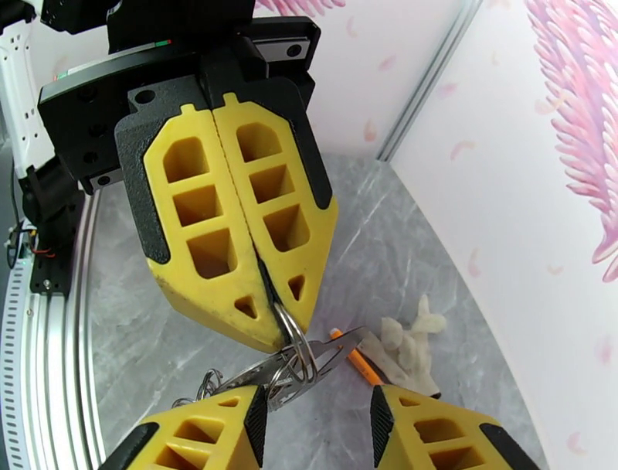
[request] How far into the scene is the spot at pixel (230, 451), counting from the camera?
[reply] 56mm
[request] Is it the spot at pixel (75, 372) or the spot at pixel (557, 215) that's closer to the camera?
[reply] the spot at pixel (75, 372)
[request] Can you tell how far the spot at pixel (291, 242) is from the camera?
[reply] 88mm
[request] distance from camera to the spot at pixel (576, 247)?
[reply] 451mm
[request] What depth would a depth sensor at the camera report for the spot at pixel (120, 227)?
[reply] 435mm
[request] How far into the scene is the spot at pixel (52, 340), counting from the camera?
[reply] 280mm
